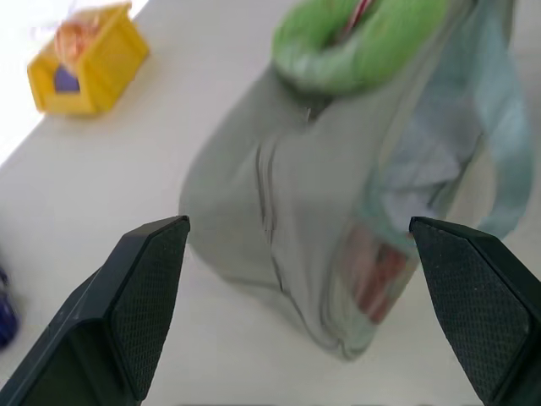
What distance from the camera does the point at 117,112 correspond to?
47.7 centimetres

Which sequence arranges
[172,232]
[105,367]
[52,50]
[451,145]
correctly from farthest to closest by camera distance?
[52,50], [451,145], [172,232], [105,367]

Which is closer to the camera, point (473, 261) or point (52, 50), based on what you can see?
point (473, 261)

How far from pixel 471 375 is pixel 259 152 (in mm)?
119

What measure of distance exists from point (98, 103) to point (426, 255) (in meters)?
0.492

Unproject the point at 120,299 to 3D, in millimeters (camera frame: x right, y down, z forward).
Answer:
(-28, 18, 61)

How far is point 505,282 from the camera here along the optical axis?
64 mm

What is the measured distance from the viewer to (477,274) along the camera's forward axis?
7.1 cm

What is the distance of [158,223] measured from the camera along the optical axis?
0.092m

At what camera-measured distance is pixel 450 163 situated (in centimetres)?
24.6

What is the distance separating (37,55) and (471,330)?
59.9 cm

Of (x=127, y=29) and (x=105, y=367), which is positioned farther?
(x=127, y=29)

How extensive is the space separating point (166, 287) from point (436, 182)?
222 mm

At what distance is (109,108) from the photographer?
48.1 cm

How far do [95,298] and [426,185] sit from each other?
235 mm

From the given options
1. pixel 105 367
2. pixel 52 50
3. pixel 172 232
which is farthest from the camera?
pixel 52 50

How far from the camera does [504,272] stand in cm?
6.6

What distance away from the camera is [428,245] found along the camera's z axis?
9.4 centimetres

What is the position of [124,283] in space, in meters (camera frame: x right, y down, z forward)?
(-0.028, 0.015, 0.063)

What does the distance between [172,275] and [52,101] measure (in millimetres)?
524

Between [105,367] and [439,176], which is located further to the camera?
[439,176]

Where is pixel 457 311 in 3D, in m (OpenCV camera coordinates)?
(0.043, 0.025, 0.077)

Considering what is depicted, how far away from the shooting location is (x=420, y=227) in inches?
3.93
